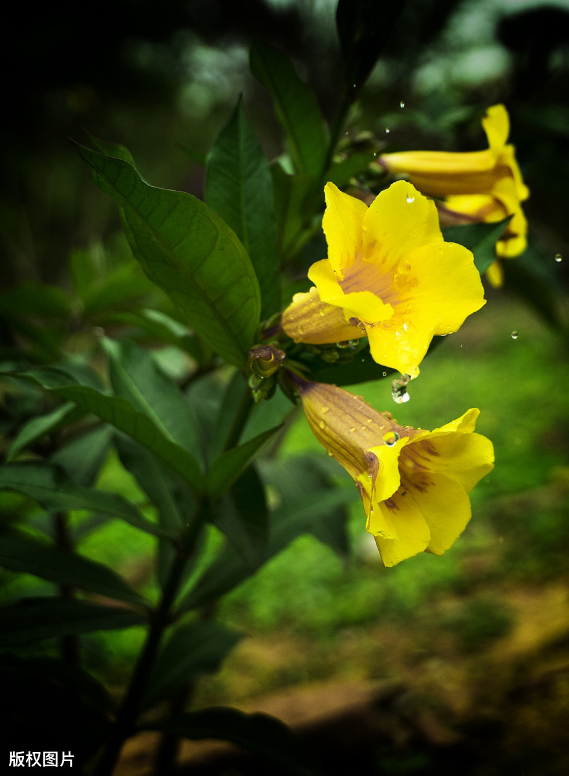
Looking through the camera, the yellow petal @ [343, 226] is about 16 cm away.
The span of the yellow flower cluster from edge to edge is 5 cm.
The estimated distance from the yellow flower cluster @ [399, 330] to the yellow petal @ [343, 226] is 3 cm.
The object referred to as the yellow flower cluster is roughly 9 cm long.
